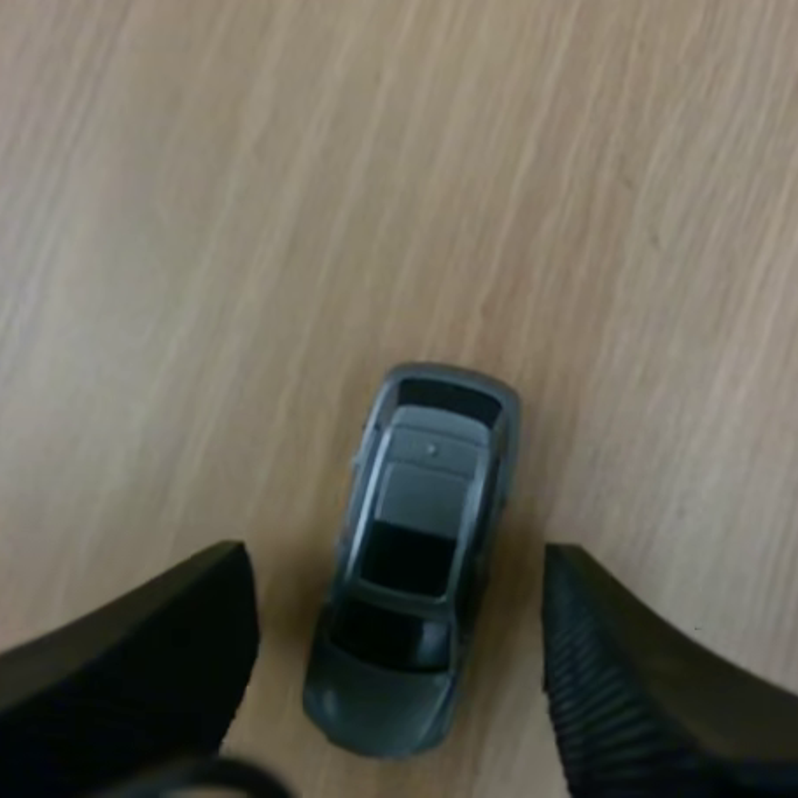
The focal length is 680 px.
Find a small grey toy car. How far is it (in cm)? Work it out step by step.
Position in the image: (415, 562)
Endpoints: (362, 753), (458, 369)
Span in pixels = √((458 − 362)² + (753 − 369)²) = 396 px
Actual span ≈ 6.7 cm
Depth = focal length × actual span / span in pixels = 680 × 6.7 / 396 = 11.5 cm
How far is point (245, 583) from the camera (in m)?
0.114
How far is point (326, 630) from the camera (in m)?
0.113
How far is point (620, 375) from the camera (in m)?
0.132
